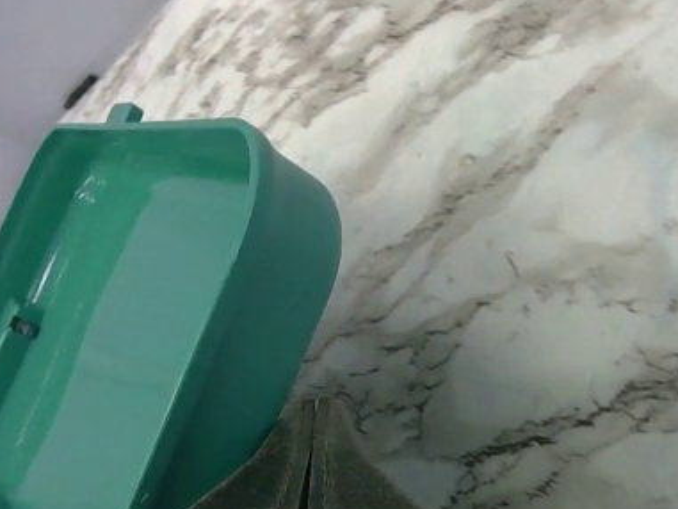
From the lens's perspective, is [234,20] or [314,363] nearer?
[314,363]

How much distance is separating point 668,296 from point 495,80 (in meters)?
0.116

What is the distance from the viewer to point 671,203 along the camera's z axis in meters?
0.190

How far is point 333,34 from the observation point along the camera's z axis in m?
0.378

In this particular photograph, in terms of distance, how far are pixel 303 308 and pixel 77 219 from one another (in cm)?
17.1

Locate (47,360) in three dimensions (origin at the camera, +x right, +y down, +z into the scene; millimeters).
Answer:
(-110, 40, 261)

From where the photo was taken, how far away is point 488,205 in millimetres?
244

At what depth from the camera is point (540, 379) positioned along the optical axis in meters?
0.201

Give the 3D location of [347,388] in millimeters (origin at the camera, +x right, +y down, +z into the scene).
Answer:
(3, 52, 266)

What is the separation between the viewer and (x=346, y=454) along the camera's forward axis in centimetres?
10.6

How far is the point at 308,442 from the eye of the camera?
11.4 centimetres

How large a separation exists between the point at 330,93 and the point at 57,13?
458 millimetres

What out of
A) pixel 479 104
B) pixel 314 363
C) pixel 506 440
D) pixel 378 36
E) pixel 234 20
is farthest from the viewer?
pixel 234 20

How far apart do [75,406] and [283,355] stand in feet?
0.391

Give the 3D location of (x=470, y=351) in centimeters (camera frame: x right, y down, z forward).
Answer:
(4.3, 3.2, 22.6)

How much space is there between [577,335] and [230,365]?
0.109 metres

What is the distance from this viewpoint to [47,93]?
32.37 inches

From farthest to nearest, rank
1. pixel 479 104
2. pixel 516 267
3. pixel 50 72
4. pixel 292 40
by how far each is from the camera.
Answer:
pixel 50 72 → pixel 292 40 → pixel 479 104 → pixel 516 267

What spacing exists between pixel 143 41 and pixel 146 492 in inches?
24.11

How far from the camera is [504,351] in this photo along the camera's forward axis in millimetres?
215

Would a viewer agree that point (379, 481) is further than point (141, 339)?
No

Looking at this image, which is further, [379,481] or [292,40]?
[292,40]

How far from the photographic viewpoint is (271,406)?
141 mm
